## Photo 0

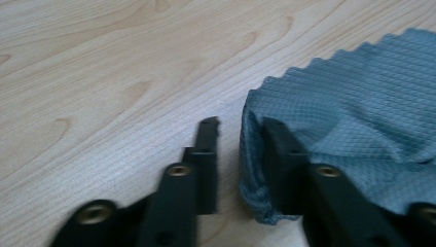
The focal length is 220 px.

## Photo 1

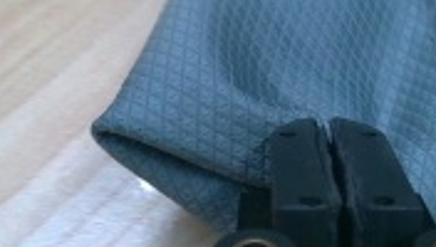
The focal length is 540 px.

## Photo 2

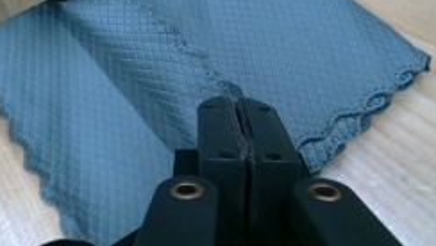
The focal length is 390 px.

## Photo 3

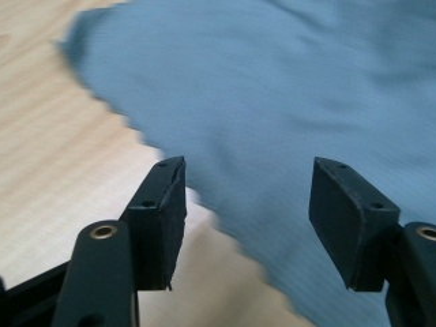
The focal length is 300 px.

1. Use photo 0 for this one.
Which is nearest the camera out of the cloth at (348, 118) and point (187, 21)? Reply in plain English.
The nearer one is the cloth at (348, 118).
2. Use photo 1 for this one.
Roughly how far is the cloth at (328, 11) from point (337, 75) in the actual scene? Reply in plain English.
Approximately 0.017 m.
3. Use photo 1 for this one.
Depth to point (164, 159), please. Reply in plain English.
0.101 m.
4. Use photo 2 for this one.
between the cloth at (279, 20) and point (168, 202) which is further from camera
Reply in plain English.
The cloth at (279, 20) is the more distant one.
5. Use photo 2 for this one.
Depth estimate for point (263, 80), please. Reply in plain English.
Roughly 0.125 m from the viewpoint.
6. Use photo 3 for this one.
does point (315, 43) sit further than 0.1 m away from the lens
yes
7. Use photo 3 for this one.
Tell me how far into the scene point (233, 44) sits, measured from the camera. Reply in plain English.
0.170 m from the camera.
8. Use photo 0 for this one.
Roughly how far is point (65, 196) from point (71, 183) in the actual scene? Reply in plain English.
Looks like 0.006 m.
